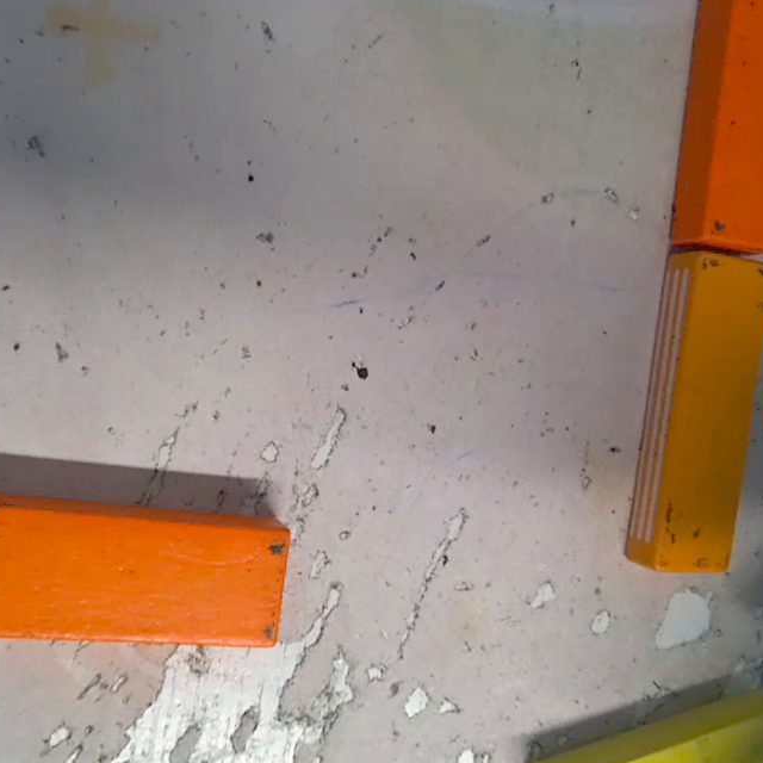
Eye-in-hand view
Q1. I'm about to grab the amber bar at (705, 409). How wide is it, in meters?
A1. Approx. 0.032 meters

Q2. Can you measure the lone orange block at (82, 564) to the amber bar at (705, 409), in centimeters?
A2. Approx. 17.5 centimeters

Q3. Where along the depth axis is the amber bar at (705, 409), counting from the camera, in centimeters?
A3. Approx. 23.2 centimeters

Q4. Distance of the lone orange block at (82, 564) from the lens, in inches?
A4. Approx. 7.2 inches

